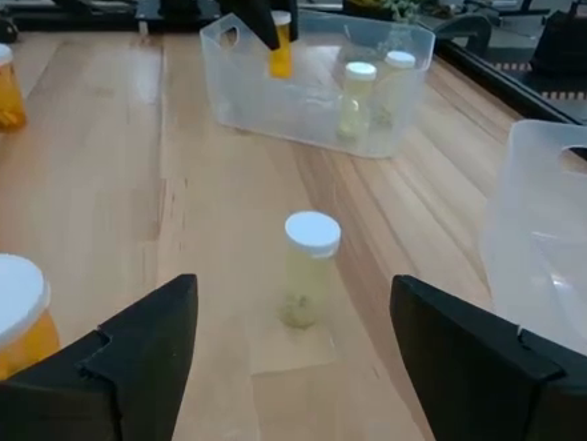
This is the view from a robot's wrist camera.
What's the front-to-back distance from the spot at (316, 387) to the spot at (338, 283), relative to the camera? 5.7 centimetres
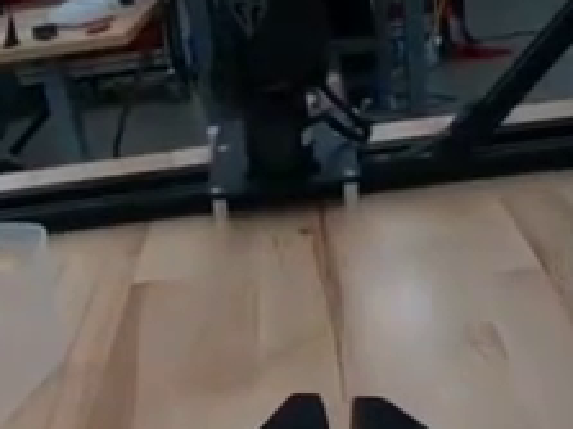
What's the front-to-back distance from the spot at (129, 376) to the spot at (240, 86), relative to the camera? 18.3 centimetres
